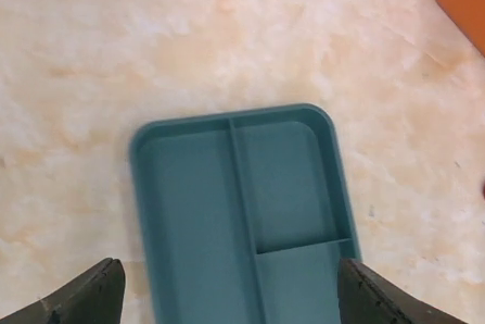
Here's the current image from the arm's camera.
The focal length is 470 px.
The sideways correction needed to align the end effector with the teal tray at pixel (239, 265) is 8mm to the right.
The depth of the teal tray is 361mm.
